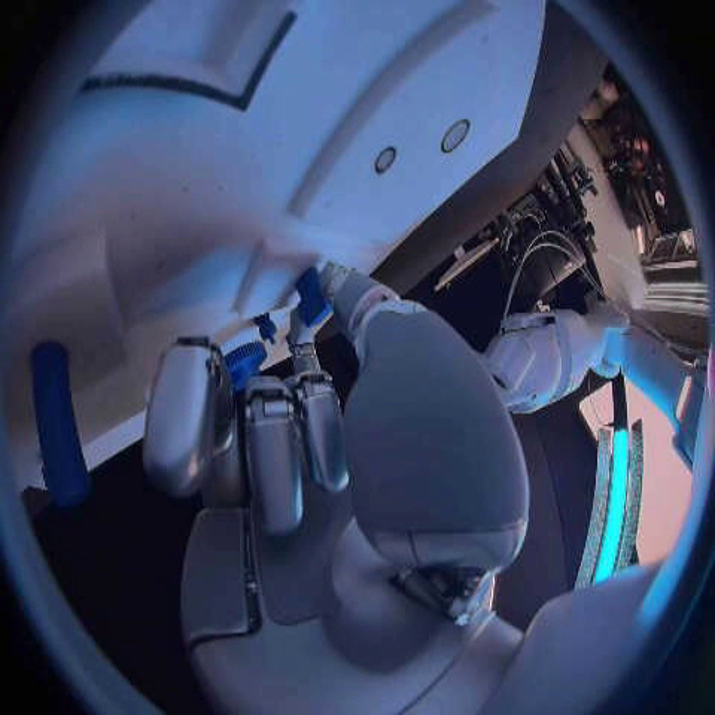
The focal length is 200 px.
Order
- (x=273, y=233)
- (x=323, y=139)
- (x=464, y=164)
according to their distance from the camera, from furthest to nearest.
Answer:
(x=464, y=164), (x=273, y=233), (x=323, y=139)

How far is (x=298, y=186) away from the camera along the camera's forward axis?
0.071 meters

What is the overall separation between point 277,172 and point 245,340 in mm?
130

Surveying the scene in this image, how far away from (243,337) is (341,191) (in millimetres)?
123

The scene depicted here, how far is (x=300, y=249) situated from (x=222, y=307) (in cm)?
5.2

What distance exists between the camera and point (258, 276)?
0.313 ft

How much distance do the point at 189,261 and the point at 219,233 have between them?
1.5cm

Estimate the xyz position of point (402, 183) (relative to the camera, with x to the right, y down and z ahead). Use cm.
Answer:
(3.1, -8.3, 10.1)

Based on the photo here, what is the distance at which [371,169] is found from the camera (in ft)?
0.255

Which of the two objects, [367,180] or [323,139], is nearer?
[323,139]

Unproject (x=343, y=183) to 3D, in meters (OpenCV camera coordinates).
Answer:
(-0.003, -0.062, 0.078)

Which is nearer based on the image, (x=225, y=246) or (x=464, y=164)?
(x=225, y=246)

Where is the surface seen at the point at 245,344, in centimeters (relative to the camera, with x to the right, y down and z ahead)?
(-9.6, -0.9, 16.8)

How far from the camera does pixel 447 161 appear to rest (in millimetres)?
101

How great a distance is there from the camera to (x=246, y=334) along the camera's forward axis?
156mm

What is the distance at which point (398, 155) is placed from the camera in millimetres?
77

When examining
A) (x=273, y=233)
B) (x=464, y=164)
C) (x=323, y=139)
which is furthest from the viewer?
(x=464, y=164)

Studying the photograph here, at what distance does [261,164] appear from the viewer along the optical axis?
52 millimetres

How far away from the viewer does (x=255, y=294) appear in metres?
0.105

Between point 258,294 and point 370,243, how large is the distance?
0.306 ft

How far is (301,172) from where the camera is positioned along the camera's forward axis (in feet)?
0.214

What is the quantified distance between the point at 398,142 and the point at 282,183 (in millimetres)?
53

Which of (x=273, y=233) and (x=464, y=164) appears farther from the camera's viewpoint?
(x=464, y=164)
